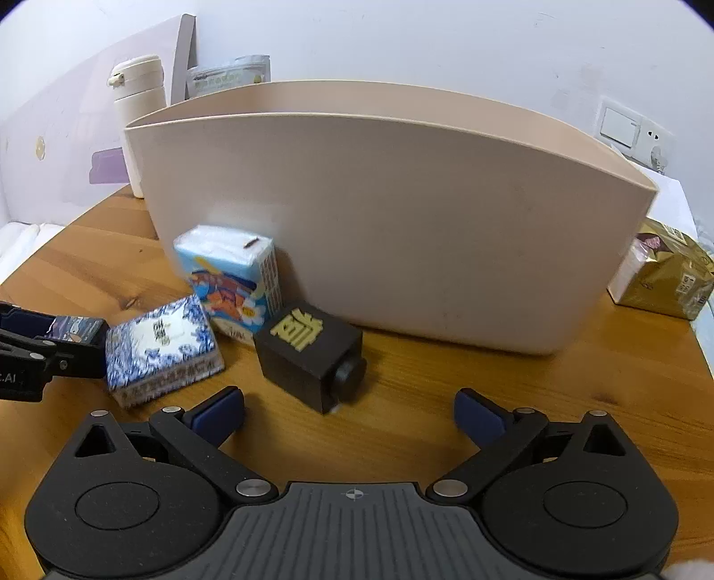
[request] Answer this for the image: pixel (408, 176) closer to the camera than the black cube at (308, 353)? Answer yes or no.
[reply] yes
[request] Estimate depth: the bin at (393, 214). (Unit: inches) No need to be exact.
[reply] The depth is 5 in.
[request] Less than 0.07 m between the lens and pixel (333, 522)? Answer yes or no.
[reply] yes
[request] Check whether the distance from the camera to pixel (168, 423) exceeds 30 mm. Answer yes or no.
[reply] yes
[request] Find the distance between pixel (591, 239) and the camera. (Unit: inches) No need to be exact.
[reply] It's 4 in away.
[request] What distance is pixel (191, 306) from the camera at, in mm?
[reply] I'd say 169 mm.
